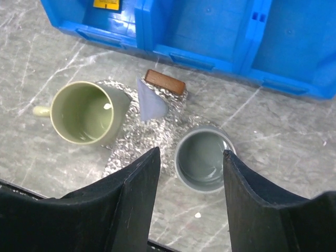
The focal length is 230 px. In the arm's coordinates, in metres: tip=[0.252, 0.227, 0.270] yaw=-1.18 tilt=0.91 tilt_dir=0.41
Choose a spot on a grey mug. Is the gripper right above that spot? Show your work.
Grey mug: at (204, 160)
Where the gripper would land: (199, 141)
Error right in the image ≈ 0.007 m
Error up in the image ≈ -0.035 m
Image right, in the arm's axes = (cos(yaw), sin(yaw)) = (cos(-1.18), sin(-1.18)) = (0.381, -0.925)
Image up, in the arm's axes = (-sin(yaw), cos(yaw)) = (0.925, 0.381)
Move = error right × image right + error up × image up = 0.007 × (0.381, -0.925) + (-0.035) × (0.925, 0.381) = (-0.030, -0.020) m
New position = tip + move = (0.252, 0.227) + (-0.030, -0.020) = (0.222, 0.207) m
Distance to move = √((-0.030)² + (-0.020)²) = 0.036 m
Lined up (within 0.02 m)? 0.036 ≥ 0.02, so no
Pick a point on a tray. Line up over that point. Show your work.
Tray: at (130, 142)
Where the gripper would land: (199, 141)
Error right in the image ≈ -0.102 m
Error up in the image ≈ -0.001 m
Image right, in the arm's axes = (cos(yaw), sin(yaw)) = (cos(-1.18), sin(-1.18)) = (0.381, -0.925)
Image up, in the arm's axes = (-sin(yaw), cos(yaw)) = (0.925, 0.381)
Move = error right × image right + error up × image up = -0.102 × (0.381, -0.925) + (-0.001) × (0.925, 0.381) = (-0.040, 0.094) m
New position = tip + move = (0.252, 0.227) + (-0.040, 0.094) = (0.212, 0.321) m
Distance to move = √((-0.040)² + 0.094²) = 0.102 m
Lined up already (within 0.02 m)? 0.102 ≥ 0.02, so no
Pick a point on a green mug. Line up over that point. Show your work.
Green mug: at (84, 111)
Where the gripper would land: (199, 141)
Error right in the image ≈ -0.199 m
Error up in the image ≈ 0.051 m
Image right, in the arm's axes = (cos(yaw), sin(yaw)) = (cos(-1.18), sin(-1.18)) = (0.381, -0.925)
Image up, in the arm's axes = (-sin(yaw), cos(yaw)) = (0.925, 0.381)
Move = error right × image right + error up × image up = -0.199 × (0.381, -0.925) + 0.051 × (0.925, 0.381) = (-0.029, 0.204) m
New position = tip + move = (0.252, 0.227) + (-0.029, 0.204) = (0.223, 0.431) m
Distance to move = √((-0.029)² + 0.204²) = 0.206 m
Lined up already (within 0.02 m)? 0.206 ≥ 0.02, so no
